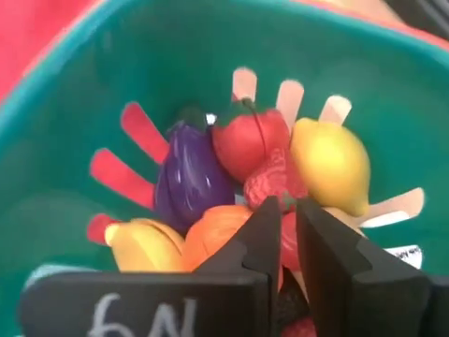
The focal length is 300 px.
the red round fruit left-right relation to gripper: left
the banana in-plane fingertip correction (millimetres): left: 59 and down: 21
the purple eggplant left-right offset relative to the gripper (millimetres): left: 43
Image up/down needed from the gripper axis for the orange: down
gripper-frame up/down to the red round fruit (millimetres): up: 15
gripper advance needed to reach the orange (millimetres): 8
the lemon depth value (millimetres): 151
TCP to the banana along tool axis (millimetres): 13
